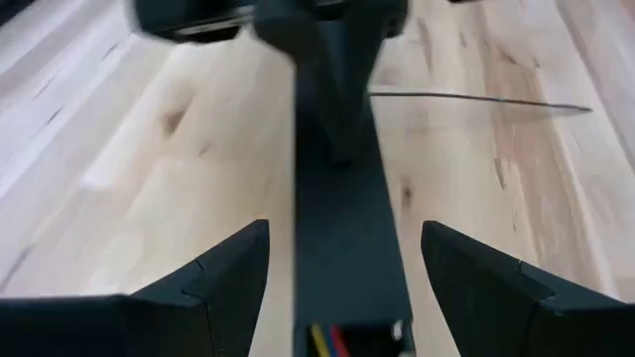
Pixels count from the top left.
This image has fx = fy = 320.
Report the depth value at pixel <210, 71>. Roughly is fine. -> 31 cm
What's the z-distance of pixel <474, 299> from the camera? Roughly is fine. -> 8 cm
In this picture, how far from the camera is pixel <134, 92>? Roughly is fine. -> 29 cm
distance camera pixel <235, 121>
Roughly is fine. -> 27 cm
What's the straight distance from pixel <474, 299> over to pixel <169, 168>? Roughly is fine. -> 23 cm
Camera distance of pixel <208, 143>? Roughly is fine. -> 26 cm
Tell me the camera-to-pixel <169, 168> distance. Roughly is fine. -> 24 cm
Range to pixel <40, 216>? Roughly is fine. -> 22 cm
